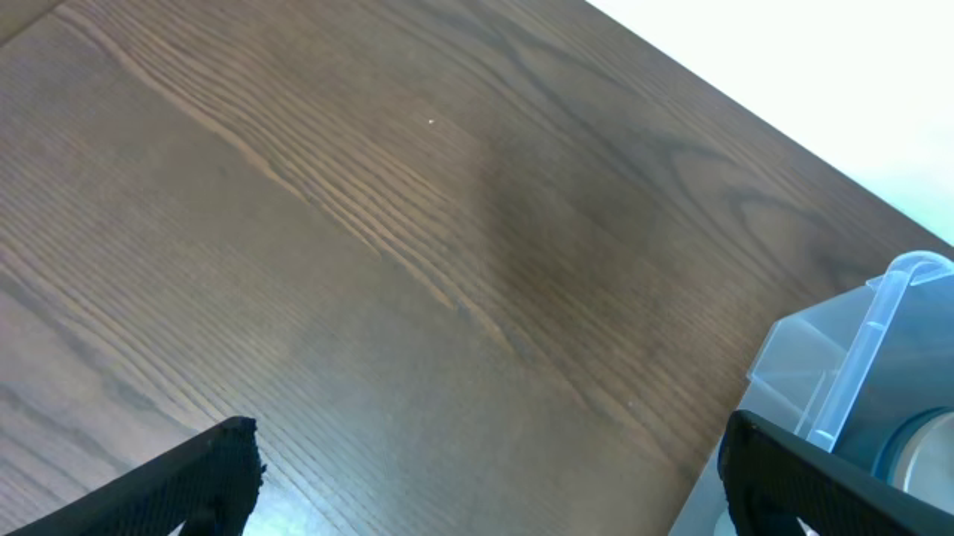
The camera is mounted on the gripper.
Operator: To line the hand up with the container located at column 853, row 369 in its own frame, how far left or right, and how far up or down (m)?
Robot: right: 0.226 m / down: 0.110 m
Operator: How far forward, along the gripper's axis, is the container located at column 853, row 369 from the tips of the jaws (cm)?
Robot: approx. 16.3 cm
